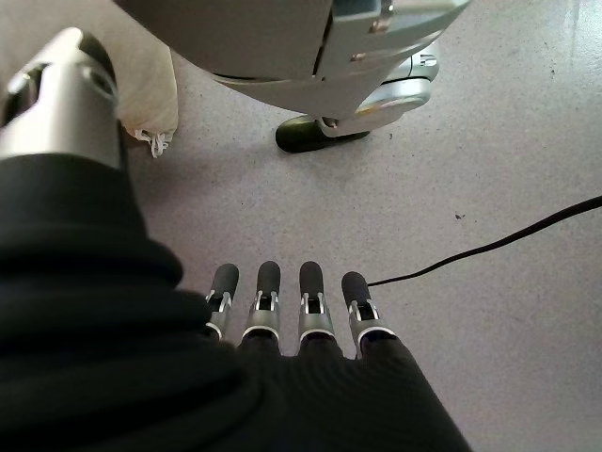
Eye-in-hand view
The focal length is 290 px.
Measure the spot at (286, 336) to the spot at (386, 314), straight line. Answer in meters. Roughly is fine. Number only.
0.24

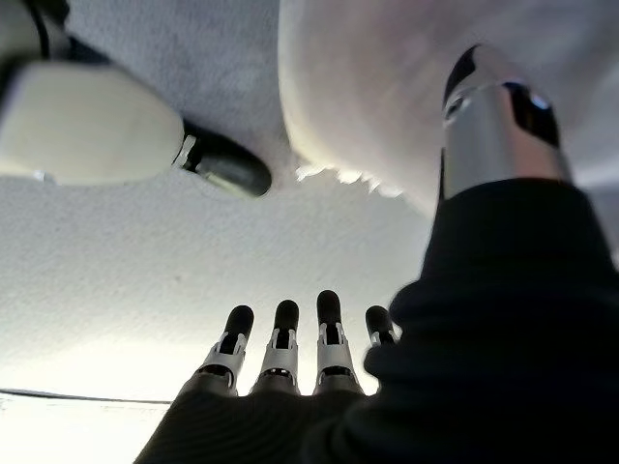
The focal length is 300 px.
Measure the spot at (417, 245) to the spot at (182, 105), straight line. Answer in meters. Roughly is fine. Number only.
0.39

